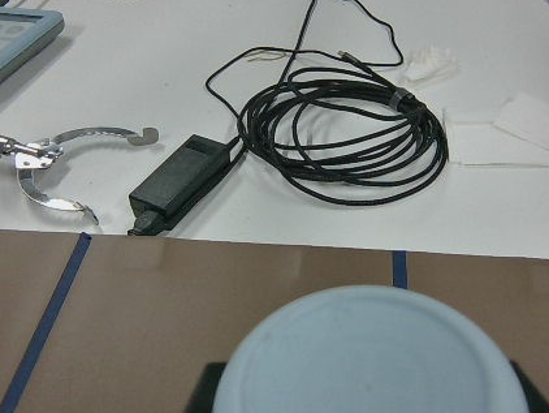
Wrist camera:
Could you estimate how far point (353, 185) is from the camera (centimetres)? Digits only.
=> 61.1
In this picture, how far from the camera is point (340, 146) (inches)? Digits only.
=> 25.3
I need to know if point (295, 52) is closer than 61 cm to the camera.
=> No
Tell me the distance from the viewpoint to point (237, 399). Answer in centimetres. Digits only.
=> 11.7
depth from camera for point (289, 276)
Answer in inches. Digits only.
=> 17.2
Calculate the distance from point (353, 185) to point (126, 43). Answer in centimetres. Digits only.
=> 43.2
